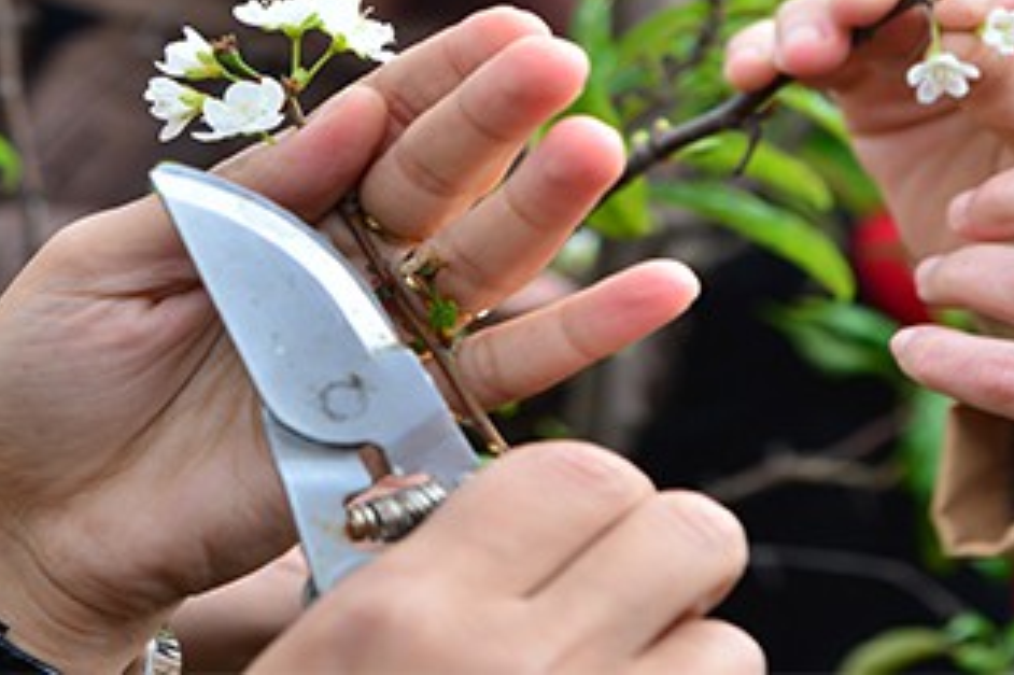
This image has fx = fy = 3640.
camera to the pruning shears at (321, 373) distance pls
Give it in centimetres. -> 76.1 centimetres
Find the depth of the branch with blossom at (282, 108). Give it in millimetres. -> 811 millimetres
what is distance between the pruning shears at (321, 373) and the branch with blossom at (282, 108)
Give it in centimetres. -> 7.5 centimetres
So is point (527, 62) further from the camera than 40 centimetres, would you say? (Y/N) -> Y
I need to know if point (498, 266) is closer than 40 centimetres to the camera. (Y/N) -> N
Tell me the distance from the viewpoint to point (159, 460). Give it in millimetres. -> 812 millimetres
